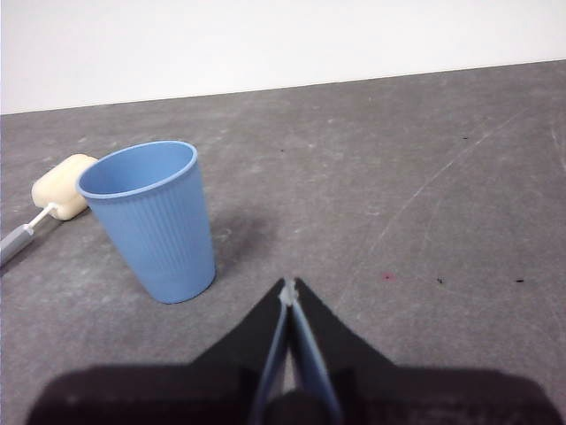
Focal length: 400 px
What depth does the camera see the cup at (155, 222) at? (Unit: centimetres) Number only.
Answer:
26.3
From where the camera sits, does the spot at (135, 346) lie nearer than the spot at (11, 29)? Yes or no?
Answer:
Yes
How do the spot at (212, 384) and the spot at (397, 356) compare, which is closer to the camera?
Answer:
spot at (212, 384)
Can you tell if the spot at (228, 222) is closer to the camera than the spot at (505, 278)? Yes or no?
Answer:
No
